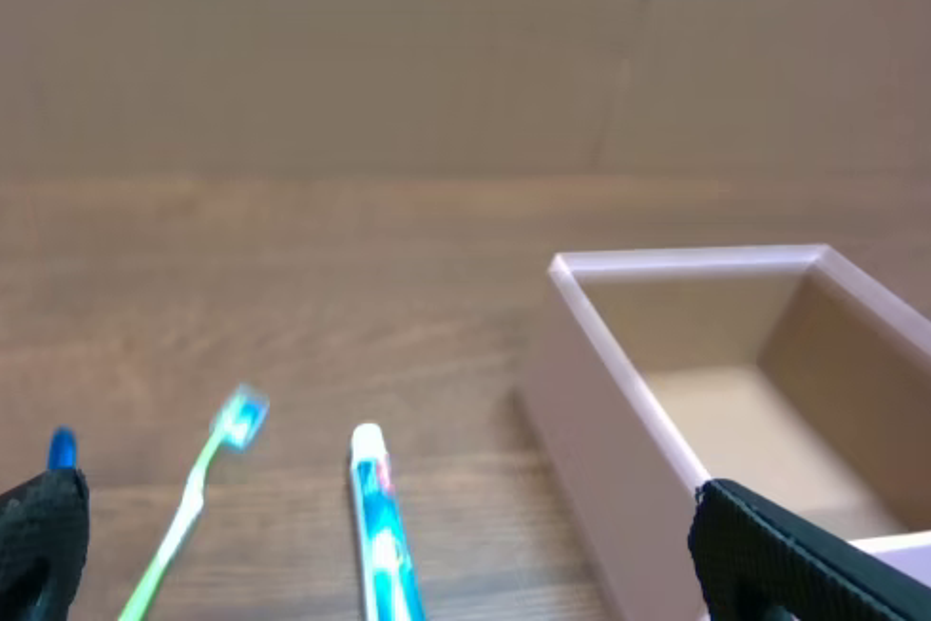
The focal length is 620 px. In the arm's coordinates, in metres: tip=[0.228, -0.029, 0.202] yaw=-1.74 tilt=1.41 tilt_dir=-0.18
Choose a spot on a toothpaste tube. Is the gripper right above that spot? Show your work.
Toothpaste tube: at (388, 582)
Where the gripper would land: below the picture
Offset right in the picture: about 0.017 m
Offset up in the picture: about 0.091 m
Picture right, in the arm's axes = (cos(yaw), sin(yaw)) = (cos(-1.74), sin(-1.74)) = (-0.168, -0.986)
Picture up, in the arm's axes = (-sin(yaw), cos(yaw)) = (0.986, -0.168)
Move = offset right * picture right + offset up * picture up = 0.017 * (-0.168, -0.986) + 0.091 * (0.986, -0.168) = (0.087, -0.032) m
Target = tip + move = (0.228, -0.029) + (0.087, -0.032) = (0.315, -0.061) m
Length of the move = sqrt(0.087^2 + (-0.032)^2) = 0.093 m
Lined up (within 0.02 m)? 0.093 >= 0.02, so no
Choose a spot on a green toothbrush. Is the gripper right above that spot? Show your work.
Green toothbrush: at (242, 414)
Where the gripper would land: below the picture
Offset right in the picture: about -0.070 m
Offset up in the picture: about 0.191 m
Picture right, in the arm's axes = (cos(yaw), sin(yaw)) = (cos(-1.74), sin(-1.74)) = (-0.168, -0.986)
Picture up, in the arm's axes = (-sin(yaw), cos(yaw)) = (0.986, -0.168)
Move = offset right * picture right + offset up * picture up = -0.070 * (-0.168, -0.986) + 0.191 * (0.986, -0.168) = (0.200, 0.037) m
Target = tip + move = (0.228, -0.029) + (0.200, 0.037) = (0.428, 0.008) m
Length of the move = sqrt(0.200^2 + 0.037^2) = 0.203 m
Lined up (within 0.02 m)? 0.203 >= 0.02, so no
